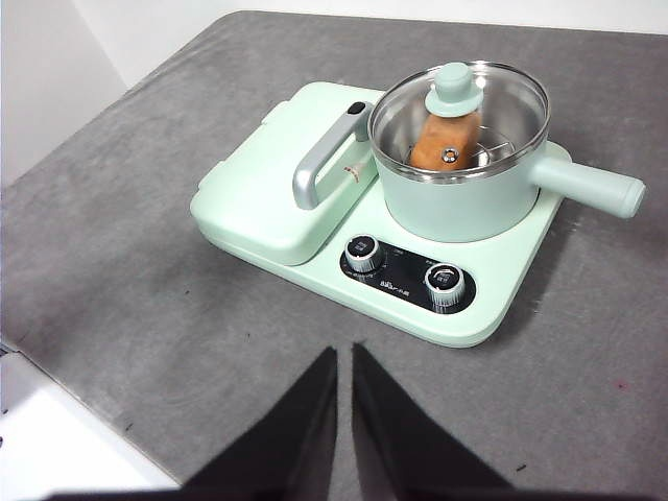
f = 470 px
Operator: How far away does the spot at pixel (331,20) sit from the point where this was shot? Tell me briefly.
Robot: I'd say 90.7 cm.
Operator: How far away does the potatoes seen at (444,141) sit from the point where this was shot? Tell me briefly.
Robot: I'd say 41.9 cm.
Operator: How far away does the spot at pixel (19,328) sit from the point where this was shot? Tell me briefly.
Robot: I'd say 58.0 cm.
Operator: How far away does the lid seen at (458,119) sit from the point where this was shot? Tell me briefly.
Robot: I'd say 41.5 cm.
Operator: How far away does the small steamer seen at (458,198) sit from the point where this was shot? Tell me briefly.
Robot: I'd say 39.6 cm.
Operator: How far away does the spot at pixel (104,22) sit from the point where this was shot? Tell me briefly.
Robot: I'd say 129.7 cm.
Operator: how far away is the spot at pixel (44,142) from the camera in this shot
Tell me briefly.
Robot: That's 131.7 cm.
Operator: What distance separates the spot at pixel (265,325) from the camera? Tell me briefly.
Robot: It's 50.0 cm away.
